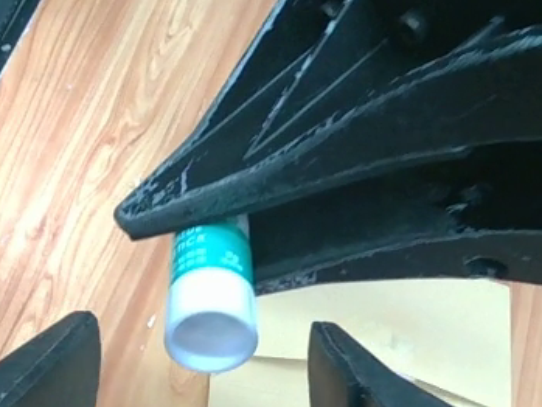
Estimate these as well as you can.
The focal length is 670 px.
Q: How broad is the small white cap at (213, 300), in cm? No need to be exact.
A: 2
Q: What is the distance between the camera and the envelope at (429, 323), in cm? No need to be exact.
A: 45
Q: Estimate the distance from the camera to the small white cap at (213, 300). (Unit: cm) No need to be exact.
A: 13
